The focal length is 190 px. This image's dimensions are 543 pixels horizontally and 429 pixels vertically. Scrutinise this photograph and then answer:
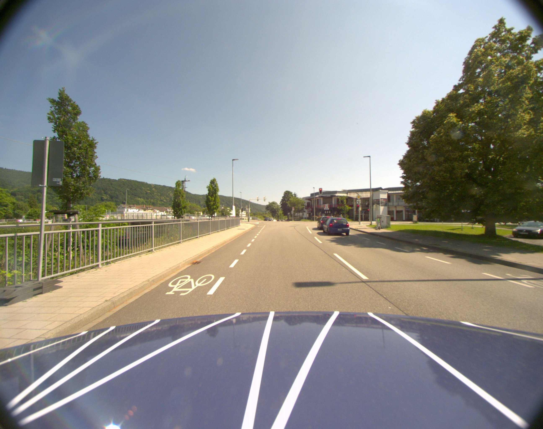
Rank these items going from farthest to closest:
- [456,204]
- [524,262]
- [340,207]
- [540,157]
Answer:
[340,207], [456,204], [540,157], [524,262]

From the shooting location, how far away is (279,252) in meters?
8.61

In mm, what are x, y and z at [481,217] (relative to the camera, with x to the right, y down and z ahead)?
(12450, 28, 11350)

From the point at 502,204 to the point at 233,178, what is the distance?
23.8 m

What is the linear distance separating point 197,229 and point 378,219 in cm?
1804

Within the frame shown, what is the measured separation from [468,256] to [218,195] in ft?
61.6

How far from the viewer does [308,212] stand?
70433 mm

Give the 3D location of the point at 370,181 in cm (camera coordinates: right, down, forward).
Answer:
(1271, -458, 2467)

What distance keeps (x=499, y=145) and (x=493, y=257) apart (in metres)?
6.41

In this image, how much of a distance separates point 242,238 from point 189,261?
7736 mm

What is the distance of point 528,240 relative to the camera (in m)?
15.3

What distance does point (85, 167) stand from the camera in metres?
6.05

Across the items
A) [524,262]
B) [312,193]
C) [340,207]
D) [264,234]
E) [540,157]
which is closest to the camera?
[524,262]

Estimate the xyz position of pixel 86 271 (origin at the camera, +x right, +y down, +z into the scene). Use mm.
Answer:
(-5010, 1484, 5143)

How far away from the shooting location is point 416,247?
970 centimetres

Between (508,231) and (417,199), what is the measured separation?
14871mm

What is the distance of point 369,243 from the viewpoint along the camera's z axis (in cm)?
1105

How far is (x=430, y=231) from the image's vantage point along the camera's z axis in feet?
50.5

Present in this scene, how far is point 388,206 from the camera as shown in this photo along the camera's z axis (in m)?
48.6

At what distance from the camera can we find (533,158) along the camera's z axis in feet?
24.9

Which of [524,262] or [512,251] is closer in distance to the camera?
[524,262]

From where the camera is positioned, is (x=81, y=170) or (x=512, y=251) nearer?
(x=81, y=170)

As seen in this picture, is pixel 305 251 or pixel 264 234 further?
pixel 264 234
